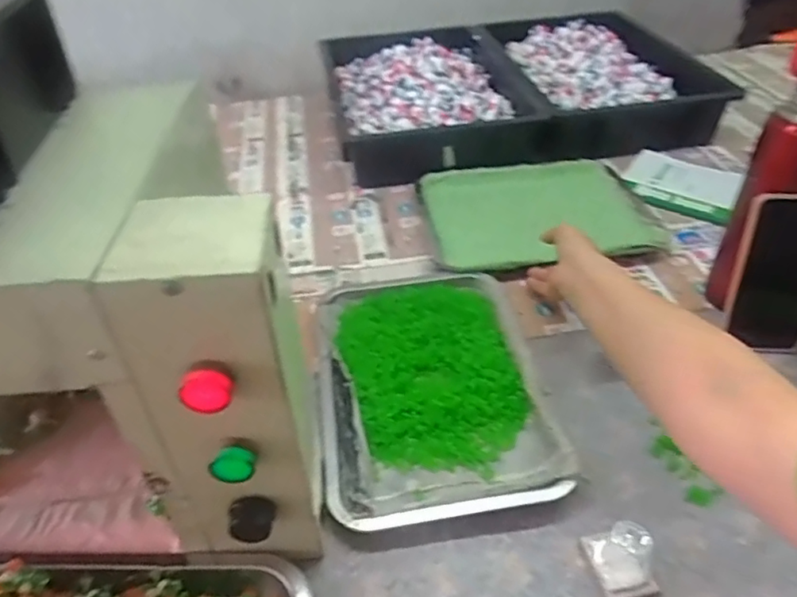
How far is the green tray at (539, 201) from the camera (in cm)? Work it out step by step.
Endpoints: (432, 236), (658, 218)
True size ≈ 30.4 cm
Size in the image = √((658 - 432)² + (236 - 218)²) = 227 px
Focal length ≈ 590 px
Depth = focal length · true size / size in the image = 590 · 30.4 / 227 = 79.0 cm
